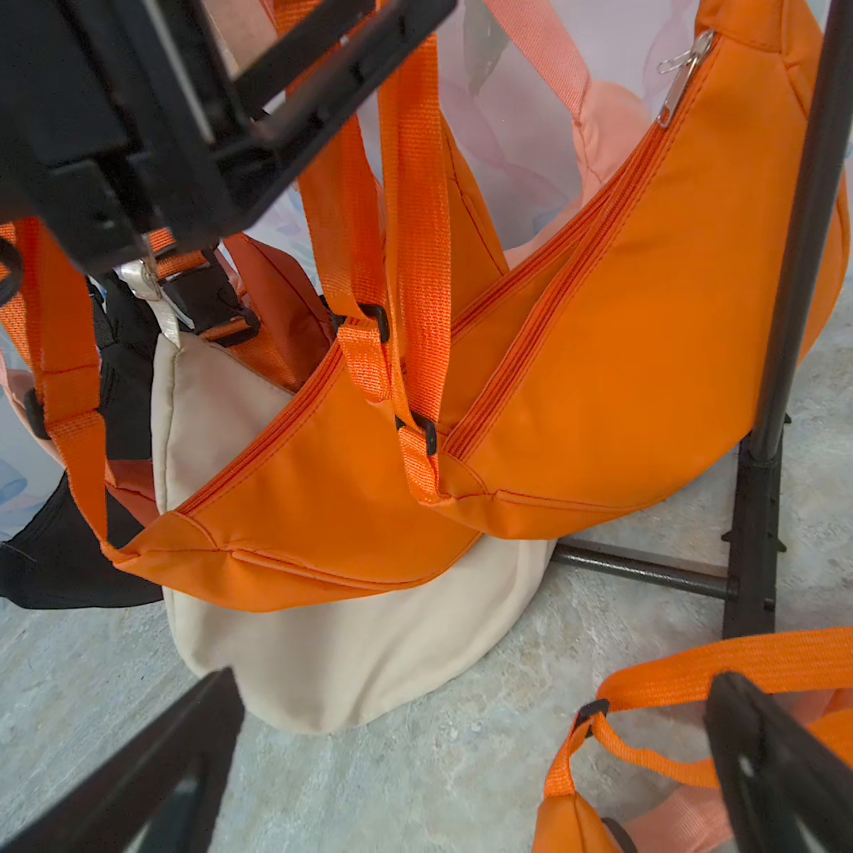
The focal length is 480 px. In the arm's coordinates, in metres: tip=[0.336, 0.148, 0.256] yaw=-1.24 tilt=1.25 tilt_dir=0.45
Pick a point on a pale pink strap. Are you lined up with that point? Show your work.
Pale pink strap: pixel (571, 75)
Going straight down, the gripper lands at: (627, 845)
Error right in the image ≈ 0.056 m (measured in the arm's xy plane; from this camera angle, the point appears left of the landing spot)
Error up in the image ≈ 0.264 m
Image right, in the arm's axes = (cos(yaw), sin(yaw)) = (cos(-1.24), sin(-1.24)) = (0.325, -0.946)
Image up, in the arm's axes = (-sin(yaw), cos(yaw)) = (0.946, 0.325)
Move = error right × image right + error up × image up = 0.056 × (0.325, -0.946) + 0.264 × (0.946, 0.325) = (0.268, 0.033) m
Goal = tip + move = (0.336, 0.148) + (0.268, 0.033) = (0.604, 0.181) m
Distance to move = √(0.268² + 0.033²) = 0.270 m
Lined up (within 0.02 m)? 0.270 ≥ 0.02, so no
